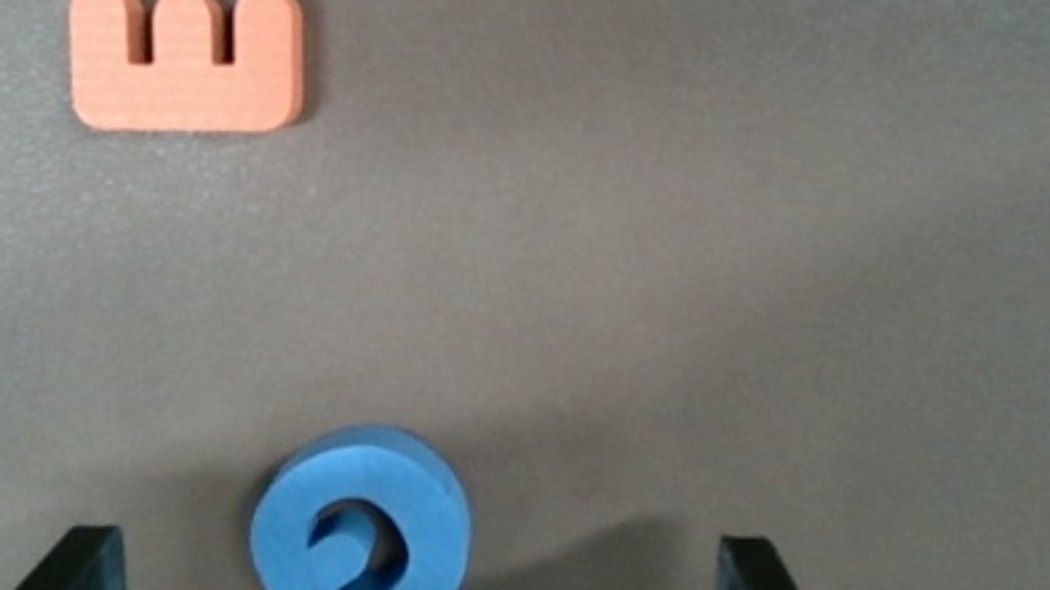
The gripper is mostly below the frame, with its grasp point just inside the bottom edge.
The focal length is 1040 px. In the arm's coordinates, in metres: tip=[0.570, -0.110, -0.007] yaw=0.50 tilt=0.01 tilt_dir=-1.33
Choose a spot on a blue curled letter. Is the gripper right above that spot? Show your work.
Blue curled letter: pixel (313, 529)
Spot straight below the gripper: (421, 586)
Offset right in the picture ≈ -0.015 m
Offset up in the picture ≈ 0.012 m
Picture right, in the arm's axes = (cos(yaw), sin(yaw)) = (cos(0.50), sin(0.50)) = (0.878, 0.479)
Picture up, in the arm's axes = (-sin(yaw), cos(yaw)) = (-0.479, 0.878)
Move = offset right * picture right + offset up * picture up = -0.015 * (0.878, 0.479) + 0.012 * (-0.479, 0.878) = (-0.019, 0.003) m
Goal = tip + move = (0.570, -0.110) + (-0.019, 0.003) = (0.551, -0.107) m
Distance to move = sqrt((-0.019)^2 + 0.003^2) = 0.019 m
Lined up (within 0.02 m)? 0.019 < 0.02, so yes
